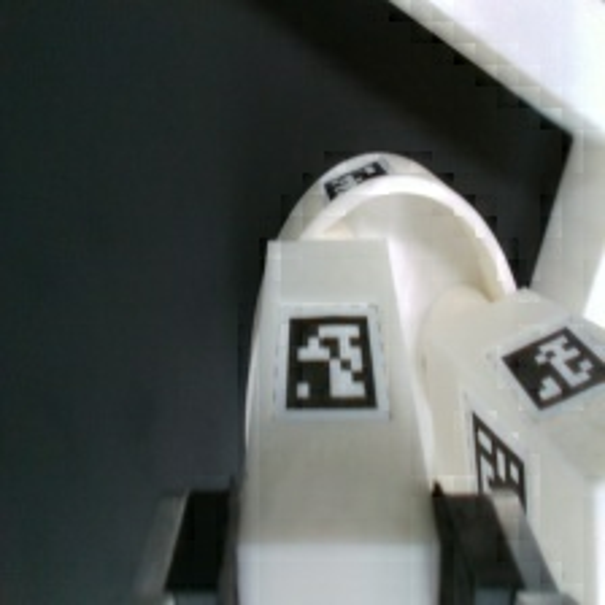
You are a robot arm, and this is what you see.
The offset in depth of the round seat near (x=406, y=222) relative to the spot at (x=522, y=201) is -4.2 cm.
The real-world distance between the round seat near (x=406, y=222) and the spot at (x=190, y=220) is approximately 8.3 cm.
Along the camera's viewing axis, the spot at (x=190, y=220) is 16.5 cm out.
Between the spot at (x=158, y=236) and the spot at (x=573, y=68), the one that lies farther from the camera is the spot at (x=158, y=236).
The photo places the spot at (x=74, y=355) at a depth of 17.0 cm.
